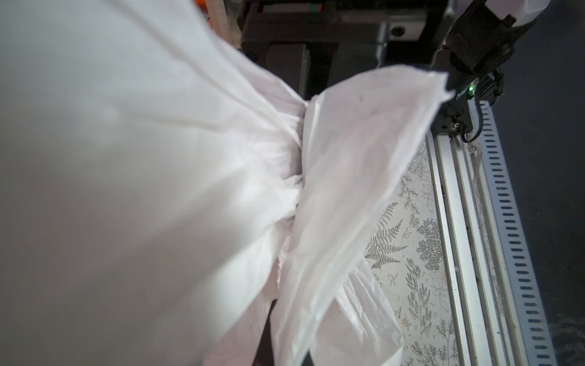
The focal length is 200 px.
1. What distance is the spot at x=454, y=128 from the camera at? Tell me briefly.
16 in or so.
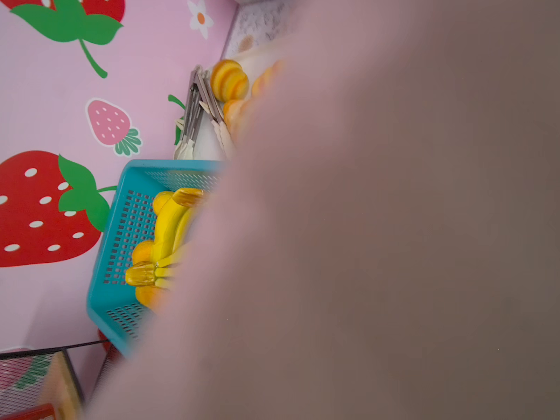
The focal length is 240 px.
2. What distance is the spot at x=89, y=111 from the camera at? Tell me briefly.
15 in or so.
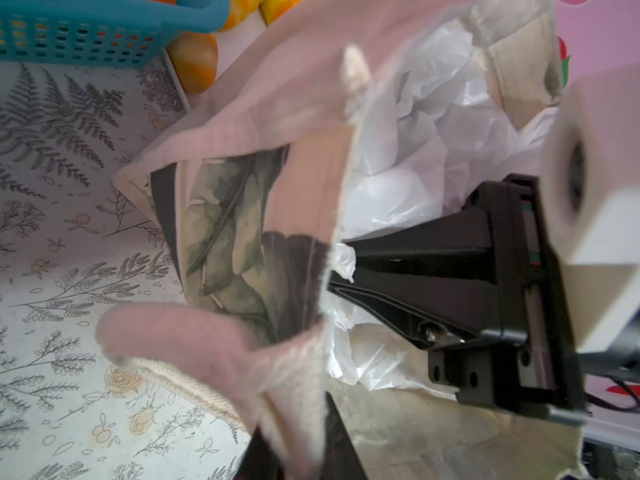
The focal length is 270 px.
3. What distance is the spot at x=199, y=46 from the camera at? Tell me briefly.
10 in or so.
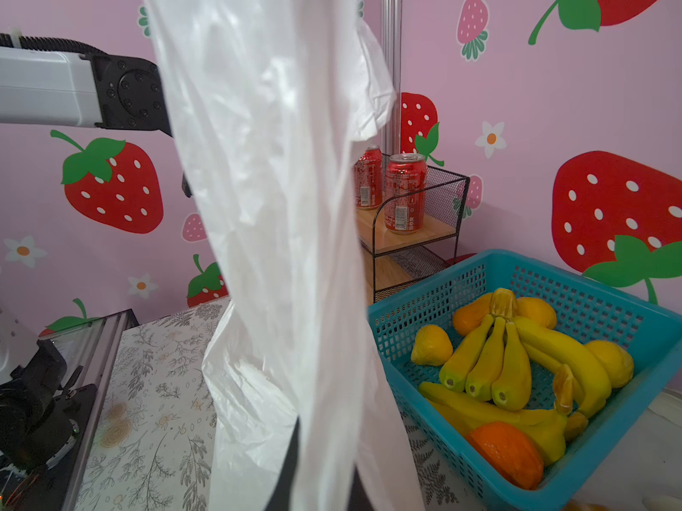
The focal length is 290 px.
4. What distance is the spot at x=13, y=297 from the camera at? Tell me briefly.
21 in or so.
